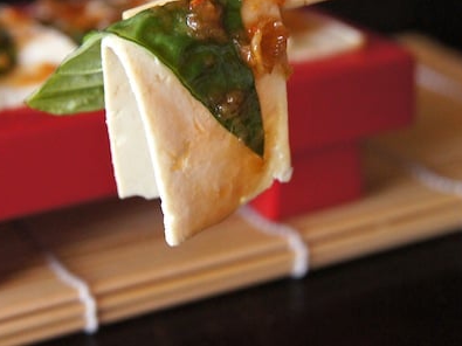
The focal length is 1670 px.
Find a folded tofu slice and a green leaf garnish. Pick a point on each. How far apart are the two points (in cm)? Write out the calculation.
Folded tofu slice: pixel (186, 143), depth ≈ 33.5 cm
Green leaf garnish: pixel (179, 56), depth ≈ 33.3 cm
Gap in the image plane ≈ 1.7 cm
Depth gap = 33.5 - 33.3 = 0.2 cm
Distance = √(gap in the image plane² + depth gap²) = √(1.7² + 0.2²) = 1.7 cm
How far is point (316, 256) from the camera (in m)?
0.440
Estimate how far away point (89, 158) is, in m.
0.416
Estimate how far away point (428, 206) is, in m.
0.460
